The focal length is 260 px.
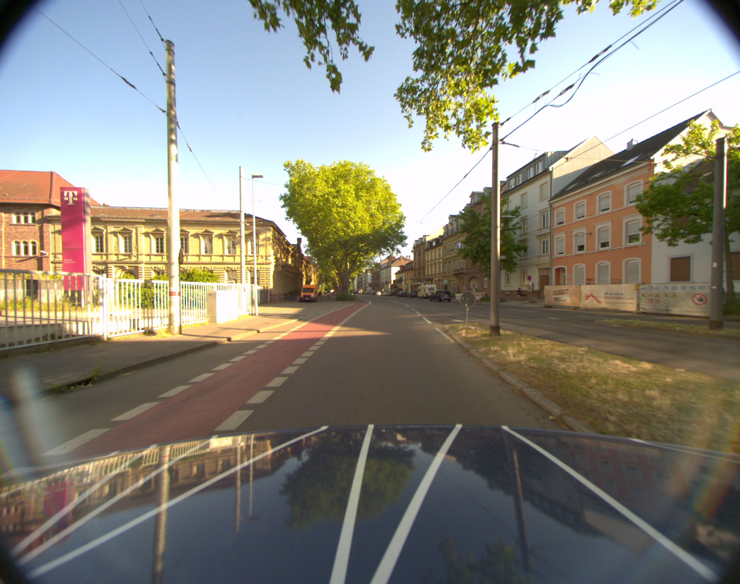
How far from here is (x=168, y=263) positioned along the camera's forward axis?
104 ft

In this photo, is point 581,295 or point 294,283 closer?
point 581,295

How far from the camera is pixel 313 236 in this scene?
38977 millimetres

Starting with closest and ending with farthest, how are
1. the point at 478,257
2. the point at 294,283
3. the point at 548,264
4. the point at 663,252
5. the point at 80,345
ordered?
the point at 80,345, the point at 663,252, the point at 548,264, the point at 478,257, the point at 294,283

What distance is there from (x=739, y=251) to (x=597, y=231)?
928cm

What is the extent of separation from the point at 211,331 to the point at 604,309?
24370 mm

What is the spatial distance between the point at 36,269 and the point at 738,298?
6271 cm

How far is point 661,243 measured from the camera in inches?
668

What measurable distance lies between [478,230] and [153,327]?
31838 millimetres

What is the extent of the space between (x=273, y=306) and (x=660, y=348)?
84.4 ft

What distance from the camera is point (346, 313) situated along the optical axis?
19.5 meters

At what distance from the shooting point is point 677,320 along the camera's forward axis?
48.2 ft

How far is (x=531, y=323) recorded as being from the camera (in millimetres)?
13153

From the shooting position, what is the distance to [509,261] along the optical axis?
31.2 m

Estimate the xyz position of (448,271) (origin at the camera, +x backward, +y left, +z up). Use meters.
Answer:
(-55.82, -16.62, 4.94)

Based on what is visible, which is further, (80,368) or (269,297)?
(269,297)

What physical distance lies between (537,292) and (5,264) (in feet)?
202

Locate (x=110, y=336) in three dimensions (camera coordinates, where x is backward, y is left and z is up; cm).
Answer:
(-797, 800, -129)

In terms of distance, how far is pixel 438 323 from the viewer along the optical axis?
13.2m

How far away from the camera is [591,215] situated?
25207 millimetres

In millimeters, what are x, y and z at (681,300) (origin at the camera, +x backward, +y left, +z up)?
(-14455, -17265, -318)

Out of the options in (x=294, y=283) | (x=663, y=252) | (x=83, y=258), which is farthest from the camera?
(x=294, y=283)
